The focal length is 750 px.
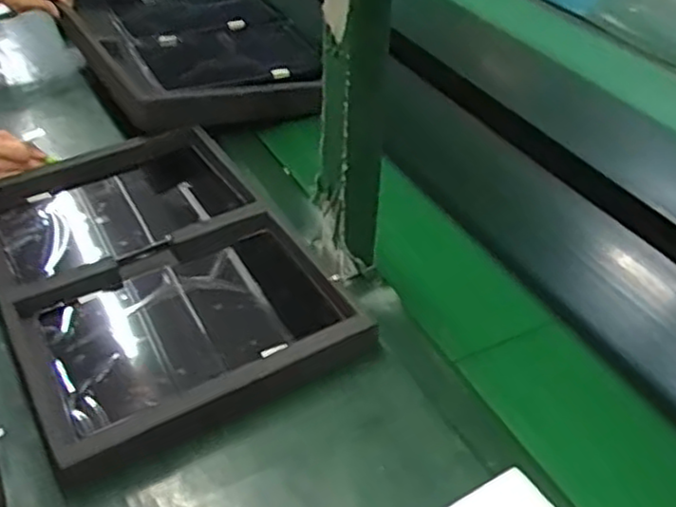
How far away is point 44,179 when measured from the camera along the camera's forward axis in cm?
76.4

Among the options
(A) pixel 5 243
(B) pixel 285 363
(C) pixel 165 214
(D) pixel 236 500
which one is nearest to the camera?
(D) pixel 236 500

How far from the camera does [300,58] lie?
1.070m

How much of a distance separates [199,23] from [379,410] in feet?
2.059

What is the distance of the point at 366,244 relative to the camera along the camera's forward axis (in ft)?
2.399

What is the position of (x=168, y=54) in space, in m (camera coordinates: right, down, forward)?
(-0.219, -0.257, 0.959)

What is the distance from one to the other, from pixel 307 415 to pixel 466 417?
0.443 feet

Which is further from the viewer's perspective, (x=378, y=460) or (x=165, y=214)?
(x=165, y=214)

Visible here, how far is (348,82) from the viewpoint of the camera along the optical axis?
1.998 feet

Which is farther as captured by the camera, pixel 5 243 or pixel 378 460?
pixel 5 243

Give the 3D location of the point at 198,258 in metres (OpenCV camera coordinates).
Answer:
(-0.139, 0.005, 0.742)

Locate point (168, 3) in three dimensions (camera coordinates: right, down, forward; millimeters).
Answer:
(-241, -356, 1053)

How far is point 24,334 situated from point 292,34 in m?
0.618

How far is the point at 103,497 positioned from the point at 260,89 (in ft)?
1.740

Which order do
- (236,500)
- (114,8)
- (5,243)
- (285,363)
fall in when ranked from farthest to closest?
(114,8) > (5,243) > (285,363) > (236,500)

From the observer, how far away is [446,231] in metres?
0.747

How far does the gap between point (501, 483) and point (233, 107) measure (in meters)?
0.529

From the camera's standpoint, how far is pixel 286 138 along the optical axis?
924mm

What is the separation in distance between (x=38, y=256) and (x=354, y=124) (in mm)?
319

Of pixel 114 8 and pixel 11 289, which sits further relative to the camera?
pixel 114 8

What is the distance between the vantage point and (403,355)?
68.9cm

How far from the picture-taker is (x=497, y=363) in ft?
2.360

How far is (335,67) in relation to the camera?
24.35 inches
